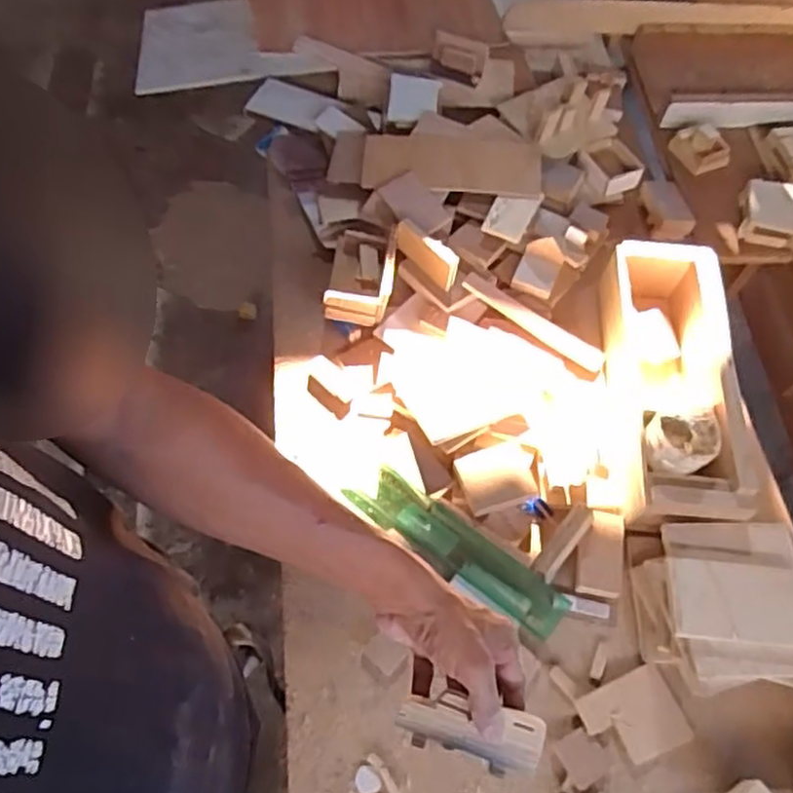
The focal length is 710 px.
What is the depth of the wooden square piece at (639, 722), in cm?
63.9
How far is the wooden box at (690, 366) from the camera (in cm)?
77.3
